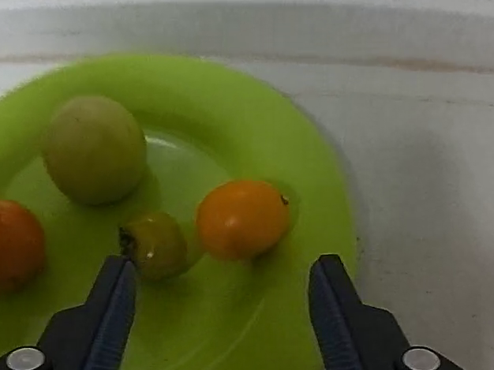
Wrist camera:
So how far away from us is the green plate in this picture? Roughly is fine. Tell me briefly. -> The range from the camera to the green plate is 0.18 metres.
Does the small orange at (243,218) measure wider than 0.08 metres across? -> No.
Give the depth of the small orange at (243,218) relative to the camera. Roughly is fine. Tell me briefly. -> The camera is separated from the small orange at (243,218) by 0.19 metres.
